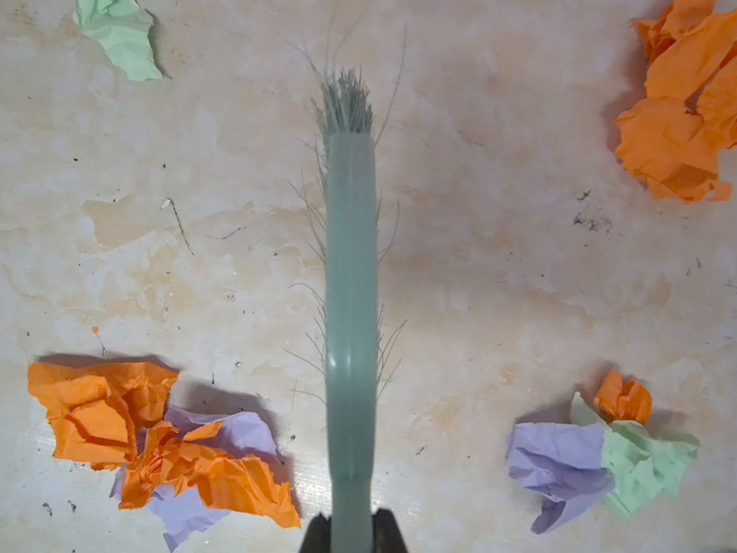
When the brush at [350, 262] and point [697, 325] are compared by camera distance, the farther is point [697, 325].
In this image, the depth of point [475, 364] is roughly 27.3 centimetres.
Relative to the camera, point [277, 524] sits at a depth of 25.6 centimetres.
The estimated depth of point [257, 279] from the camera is 26.0 centimetres.
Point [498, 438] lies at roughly 27.3 centimetres from the camera.
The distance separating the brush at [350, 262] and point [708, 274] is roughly 31.5 centimetres.
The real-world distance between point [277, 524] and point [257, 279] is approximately 14.3 centimetres.
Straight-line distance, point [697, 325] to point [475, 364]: 15.4 centimetres.
